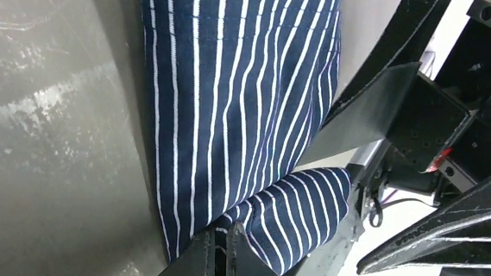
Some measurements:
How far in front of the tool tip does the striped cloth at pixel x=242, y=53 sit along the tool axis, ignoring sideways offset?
24 millimeters
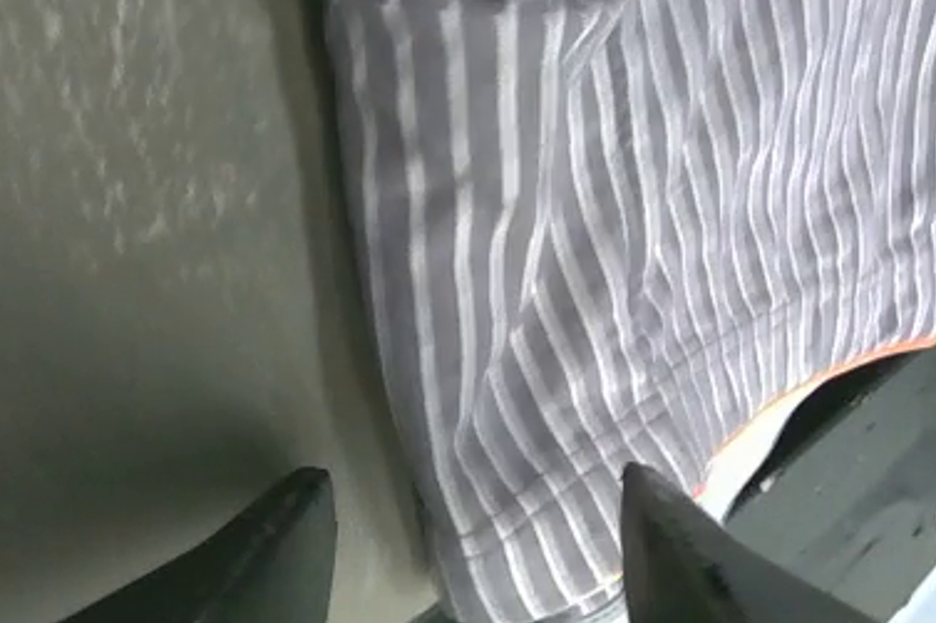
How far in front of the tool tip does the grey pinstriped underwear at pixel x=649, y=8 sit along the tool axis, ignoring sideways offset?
63 millimeters
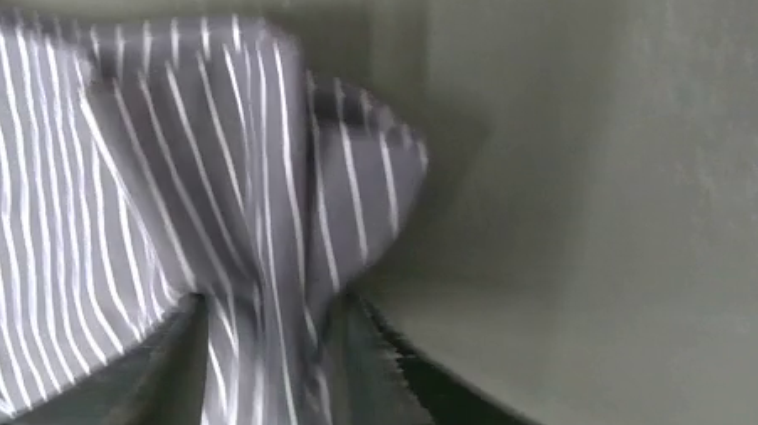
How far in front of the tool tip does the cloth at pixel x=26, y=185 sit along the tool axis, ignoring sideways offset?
31 millimeters
